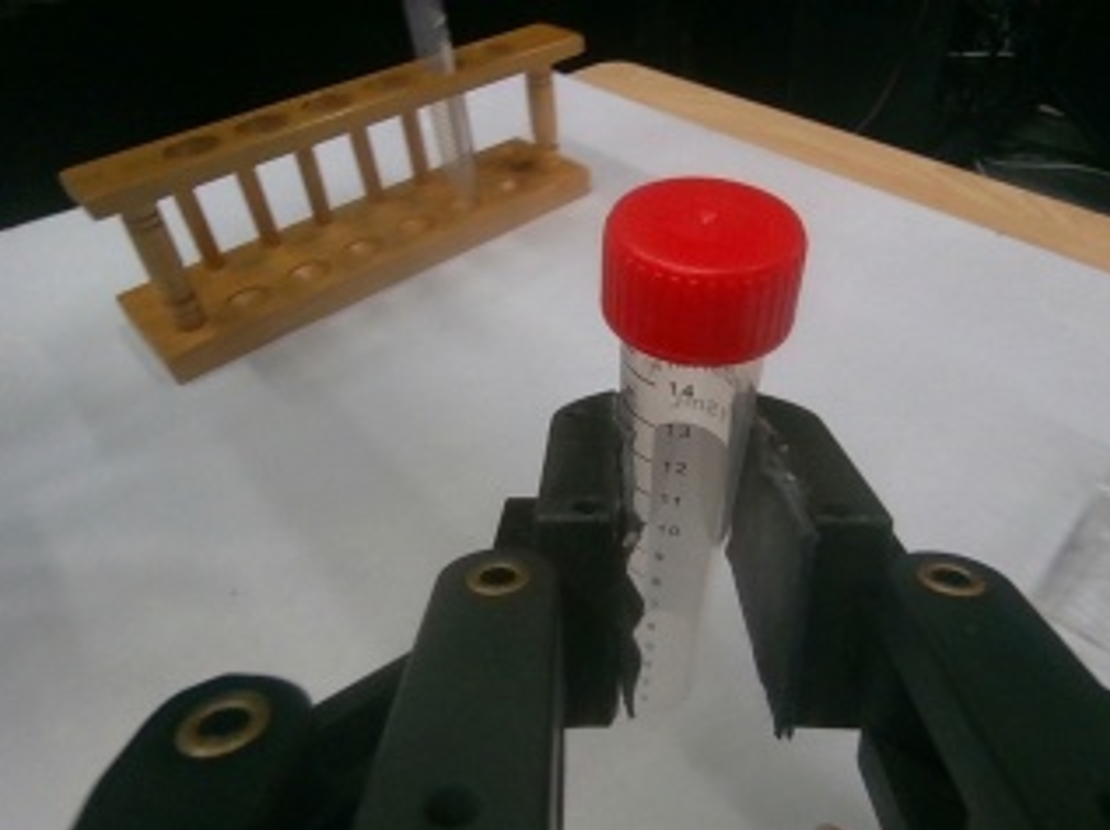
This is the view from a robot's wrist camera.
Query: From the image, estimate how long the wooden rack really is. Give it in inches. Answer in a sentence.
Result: From one end to the other, the wooden rack is roughly 8.5 inches.
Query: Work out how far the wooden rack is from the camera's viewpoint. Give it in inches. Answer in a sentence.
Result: Relative to the camera, the wooden rack sits at a depth of 13.5 inches.
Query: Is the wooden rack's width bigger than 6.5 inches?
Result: nope
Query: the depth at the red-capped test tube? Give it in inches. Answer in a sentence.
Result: The red-capped test tube has a depth from the camera of 2.5 inches.
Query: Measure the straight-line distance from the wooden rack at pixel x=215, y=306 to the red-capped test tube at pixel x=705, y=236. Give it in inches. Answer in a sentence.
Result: The wooden rack at pixel x=215, y=306 and the red-capped test tube at pixel x=705, y=236 sit about 13.2 inches from each other.
